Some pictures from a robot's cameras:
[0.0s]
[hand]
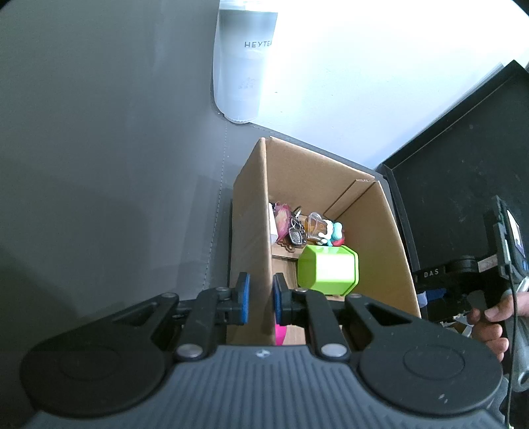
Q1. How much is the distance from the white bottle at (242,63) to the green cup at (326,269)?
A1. 224 millimeters.

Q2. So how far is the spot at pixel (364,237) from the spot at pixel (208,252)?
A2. 150 millimeters.

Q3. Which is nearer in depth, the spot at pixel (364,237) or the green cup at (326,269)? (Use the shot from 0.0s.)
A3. The green cup at (326,269).

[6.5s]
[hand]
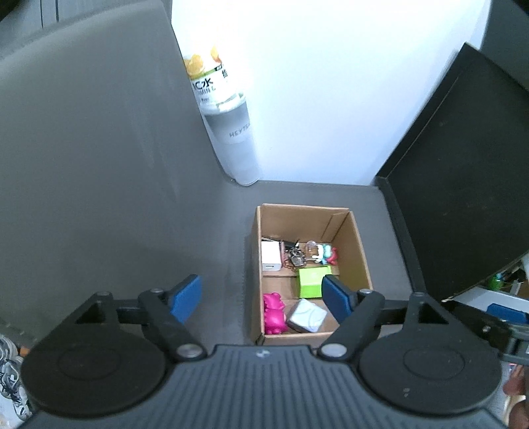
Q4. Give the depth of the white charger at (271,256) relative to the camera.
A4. 367 millimeters.

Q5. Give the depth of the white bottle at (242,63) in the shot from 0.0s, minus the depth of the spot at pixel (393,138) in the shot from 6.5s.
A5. -217 millimeters.

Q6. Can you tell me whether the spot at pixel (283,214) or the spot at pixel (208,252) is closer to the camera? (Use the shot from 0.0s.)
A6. The spot at pixel (208,252).

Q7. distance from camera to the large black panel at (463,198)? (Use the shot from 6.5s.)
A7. 324 millimeters.

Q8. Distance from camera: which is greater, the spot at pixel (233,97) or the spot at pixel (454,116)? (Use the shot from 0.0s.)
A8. The spot at pixel (454,116).

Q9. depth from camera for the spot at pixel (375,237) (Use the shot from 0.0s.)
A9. 226 millimeters.

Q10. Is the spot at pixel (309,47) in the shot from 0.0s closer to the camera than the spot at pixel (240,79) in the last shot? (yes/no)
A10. Yes.

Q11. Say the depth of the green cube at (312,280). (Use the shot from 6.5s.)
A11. 340 millimeters.

